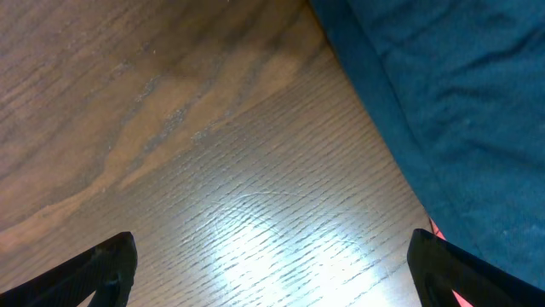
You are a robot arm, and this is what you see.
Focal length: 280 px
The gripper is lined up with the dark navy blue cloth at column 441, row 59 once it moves 3.9 inches to the right and 2.1 inches up.
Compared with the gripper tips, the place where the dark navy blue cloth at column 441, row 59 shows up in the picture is higher.
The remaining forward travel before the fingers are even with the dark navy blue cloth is 3.8 inches.
